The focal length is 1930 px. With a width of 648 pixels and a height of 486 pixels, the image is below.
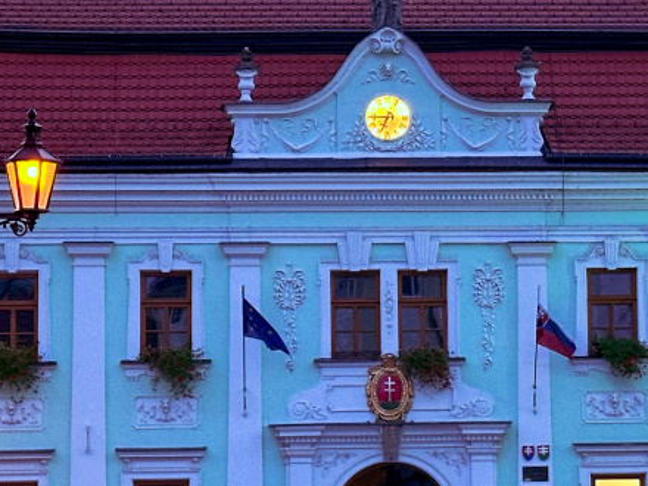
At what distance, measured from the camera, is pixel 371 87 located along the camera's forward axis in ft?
117

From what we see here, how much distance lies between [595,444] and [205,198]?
332 inches

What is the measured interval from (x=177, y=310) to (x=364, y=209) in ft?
12.8

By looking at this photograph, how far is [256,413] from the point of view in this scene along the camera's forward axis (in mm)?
35187

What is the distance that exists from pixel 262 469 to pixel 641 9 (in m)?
12.1

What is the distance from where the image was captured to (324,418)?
35.1 meters

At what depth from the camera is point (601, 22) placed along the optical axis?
38.0 metres

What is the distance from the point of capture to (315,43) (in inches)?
1490

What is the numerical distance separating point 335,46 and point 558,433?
884 centimetres

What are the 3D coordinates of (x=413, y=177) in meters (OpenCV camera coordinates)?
(1.63, -1.20, 35.32)

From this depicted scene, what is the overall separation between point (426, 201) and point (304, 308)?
2.99m

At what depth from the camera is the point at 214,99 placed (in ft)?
121

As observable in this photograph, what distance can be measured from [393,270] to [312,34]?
5303 mm

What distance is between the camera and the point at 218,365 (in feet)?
116

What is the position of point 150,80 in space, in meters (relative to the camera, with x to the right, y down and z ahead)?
(-3.31, -3.12, 37.42)

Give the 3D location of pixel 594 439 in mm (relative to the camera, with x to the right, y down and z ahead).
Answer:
(4949, 3603, 35124)

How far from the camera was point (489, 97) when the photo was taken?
35.7m

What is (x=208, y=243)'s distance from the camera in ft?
117
